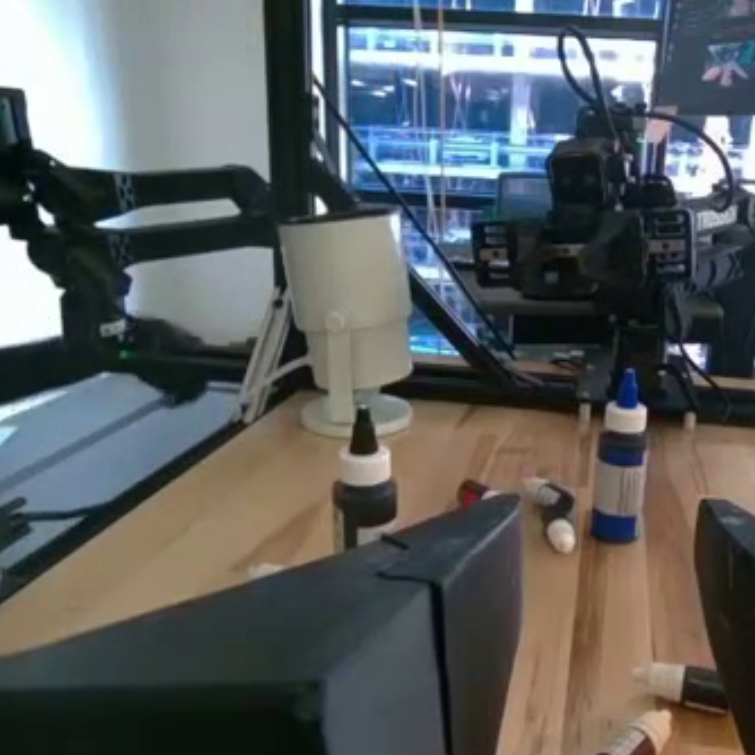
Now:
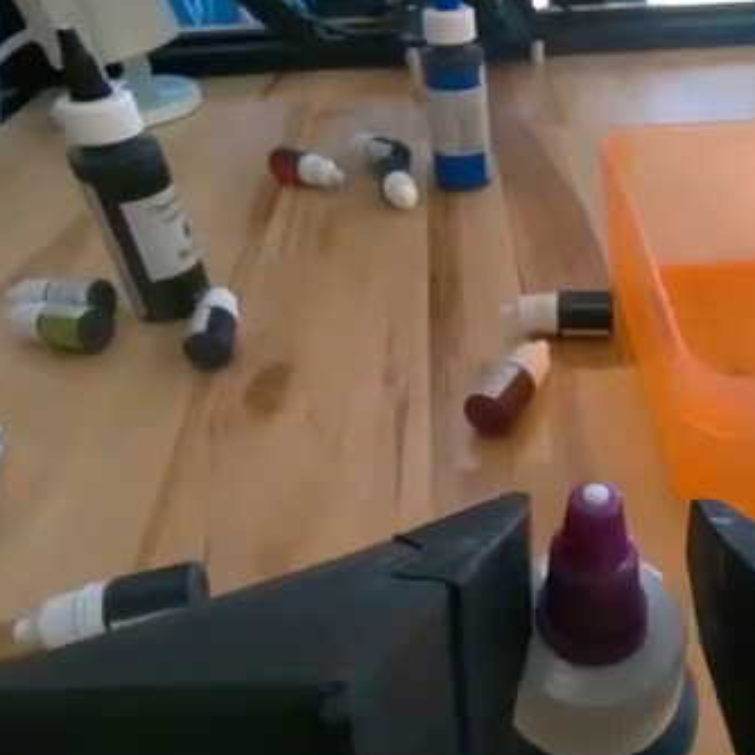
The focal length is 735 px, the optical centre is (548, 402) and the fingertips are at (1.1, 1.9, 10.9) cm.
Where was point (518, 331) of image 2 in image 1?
[646, 693]
